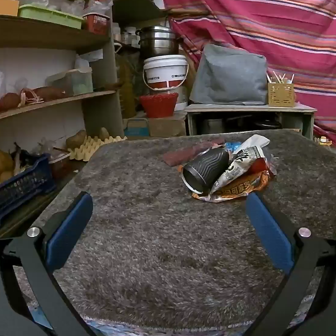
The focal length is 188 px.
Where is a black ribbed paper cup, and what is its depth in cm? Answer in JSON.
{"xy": [206, 171], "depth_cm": 29.9}
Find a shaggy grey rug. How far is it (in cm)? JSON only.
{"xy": [169, 251], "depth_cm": 21.3}
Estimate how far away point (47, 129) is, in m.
0.789
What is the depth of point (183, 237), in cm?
23.4
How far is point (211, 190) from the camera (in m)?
0.301
